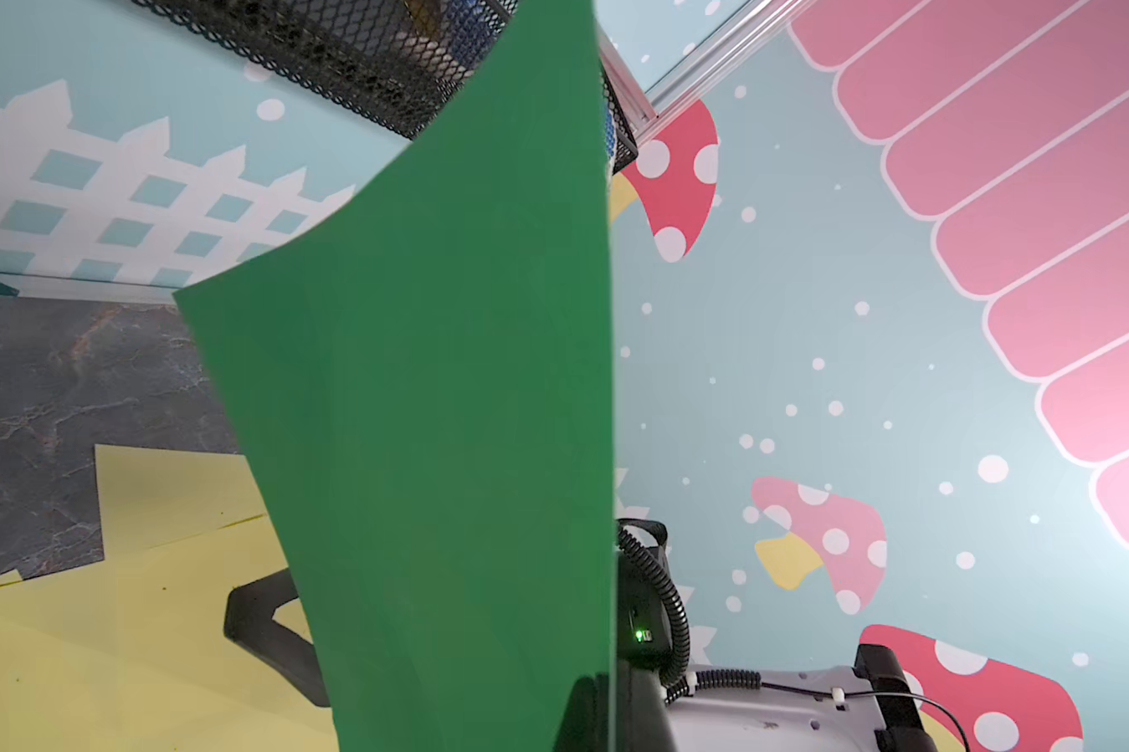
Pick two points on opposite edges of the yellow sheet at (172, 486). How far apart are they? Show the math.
True span ≈ 6.8 cm
Edges: (162, 450), (186, 537)
Span in pixels = √((186 − 162)² + (537 − 450)²) = 90 px
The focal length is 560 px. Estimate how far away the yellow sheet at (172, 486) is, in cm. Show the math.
Depth = focal length × true span ÷ span in pixels = 560 × 6.8 ÷ 90 = 42.3 cm
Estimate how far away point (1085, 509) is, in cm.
63.0
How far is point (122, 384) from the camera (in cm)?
43.7
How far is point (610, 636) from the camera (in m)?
0.092
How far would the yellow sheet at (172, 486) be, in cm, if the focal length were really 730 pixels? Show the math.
Depth = focal length × true span ÷ span in pixels = 730 × 6.8 ÷ 90 = 55.2 cm
